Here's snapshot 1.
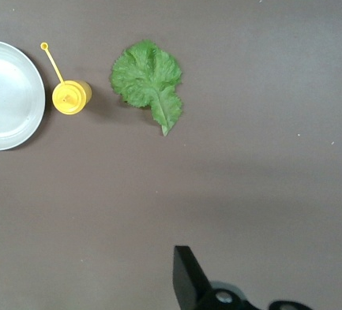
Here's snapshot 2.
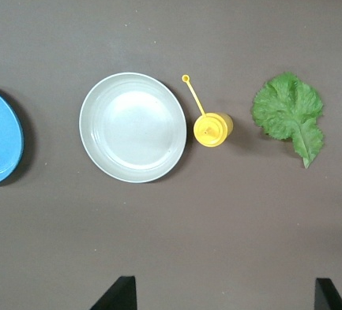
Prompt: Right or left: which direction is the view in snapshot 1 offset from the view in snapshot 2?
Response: right

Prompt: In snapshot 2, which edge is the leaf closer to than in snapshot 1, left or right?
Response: right

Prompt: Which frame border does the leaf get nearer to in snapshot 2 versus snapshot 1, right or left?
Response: right

